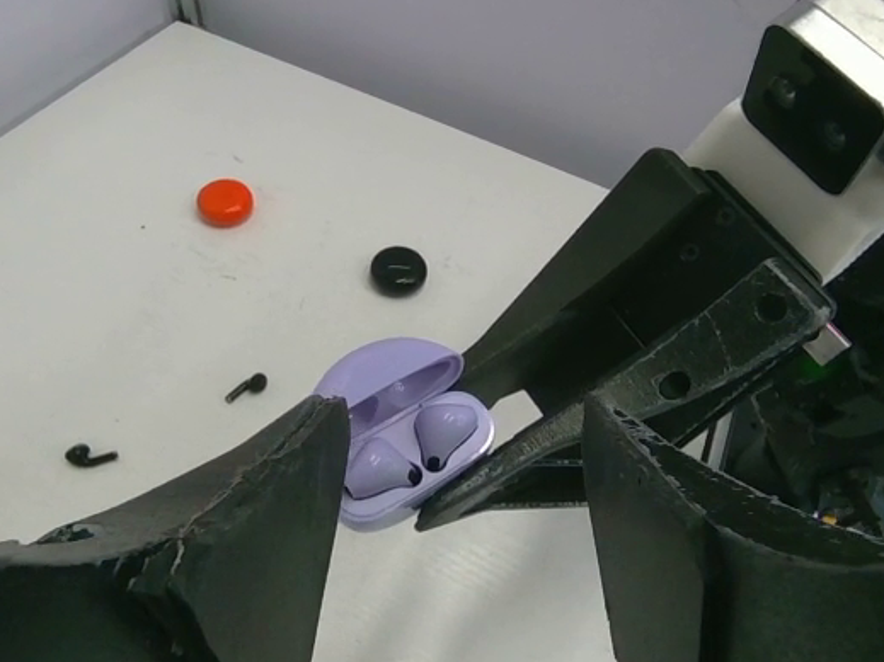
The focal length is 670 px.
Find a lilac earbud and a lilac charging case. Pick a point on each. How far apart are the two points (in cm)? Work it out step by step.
Lilac earbud: pixel (443, 426), depth ≈ 17.7 cm
Lilac charging case: pixel (389, 378), depth ≈ 17.0 cm
Offset in the image plane ≈ 1.9 cm
Depth offset = 17.7 - 17.0 = 0.7 cm
Distance = √(offset in the image plane² + depth offset²) = √(1.9² + 0.7²) = 2.0 cm
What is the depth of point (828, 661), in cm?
5.2
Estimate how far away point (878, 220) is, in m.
0.18
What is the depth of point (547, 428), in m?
0.18
